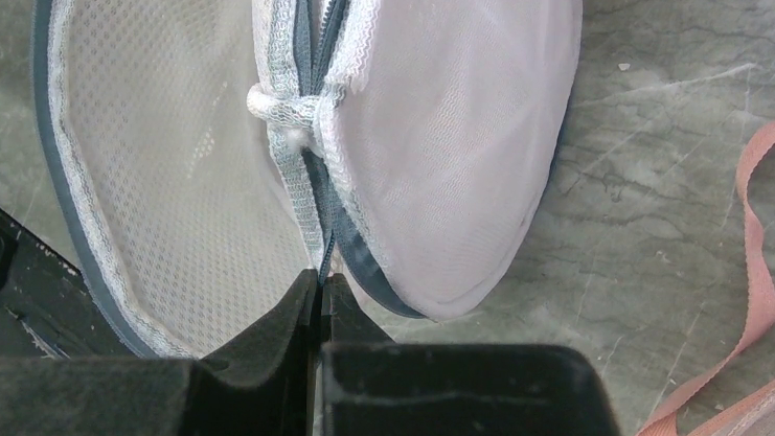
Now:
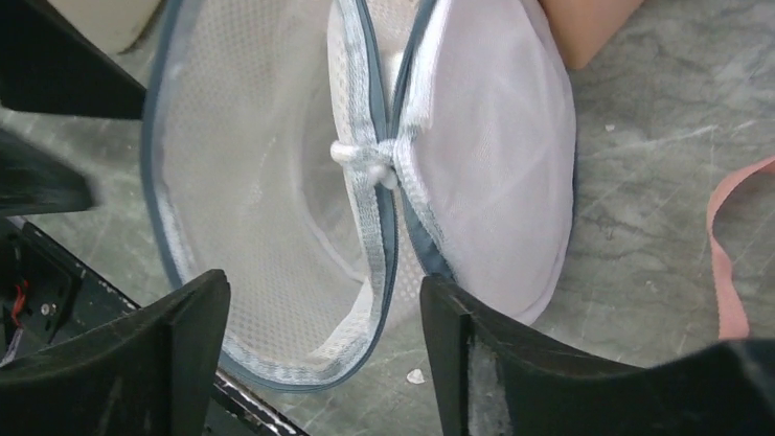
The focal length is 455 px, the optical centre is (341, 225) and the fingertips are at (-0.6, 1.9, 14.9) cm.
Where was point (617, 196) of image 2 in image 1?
[628, 150]
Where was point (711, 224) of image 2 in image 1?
[746, 184]
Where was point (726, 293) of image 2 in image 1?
[756, 268]
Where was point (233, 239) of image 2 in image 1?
[170, 203]
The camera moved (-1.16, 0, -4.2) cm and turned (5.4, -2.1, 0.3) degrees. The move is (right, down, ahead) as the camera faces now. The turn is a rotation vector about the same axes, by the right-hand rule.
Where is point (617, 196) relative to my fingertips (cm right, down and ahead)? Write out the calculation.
Same point in image 1: (628, 150)
Lens distortion: small
Without the rotation = (628, 150) rotated by (-5.4, 2.1, -0.3) degrees = (648, 191)
Parallax in x = 648 - 617 = 31 px
Pixels from centre = 648 - 341 = 307 px
Depth = (focal length * move right - pixels from centre * move ahead) / parallax = (455 * (-1.16) - 307 * (-4.2)) / 31 = (-527.8 - (-1289.4)) / 31 = 761.6 / 31 = 24.6 cm
Right of the camera = (x - centre x) * depth / focal length = (617 - 341) * 24.6 / 455 = 14.9 cm
Down from the camera = (y - centre y) * depth / focal length = (196 - 225) * 24.6 / 455 = -1.6 cm
From the fingertips = (right, down, depth) - fingertips = (14.9, -1.6, 24.6) - (-0.6, 1.9, 14.9) = (15.5, -3.5, 9.7) cm
Between the fingers? no
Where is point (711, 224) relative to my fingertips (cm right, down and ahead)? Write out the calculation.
Same point in image 1: (746, 184)
Lens distortion: small
Without the rotation = (746, 184) rotated by (-5.4, 2.1, -0.3) degrees = (775, 224)
Parallax in x = 775 - 711 = 64 px
Pixels from centre = 775 - 341 = 434 px
Depth = (focal length * move right - pixels from centre * move ahead) / parallax = (455 * (-1.16) - 434 * (-4.2)) / 64 = (-527.8 - (-1822.8)) / 64 = 1295 / 64 = 20.2 cm
Right of the camera ≈ 16.7 cm
Down from the camera ≈ -0.1 cm
From the fingertips = (right, down, depth) - fingertips = (16.7, -0.1, 20.2) - (-0.6, 1.9, 14.9) = (17.3, -2.0, 5.3) cm
Between the fingers? no
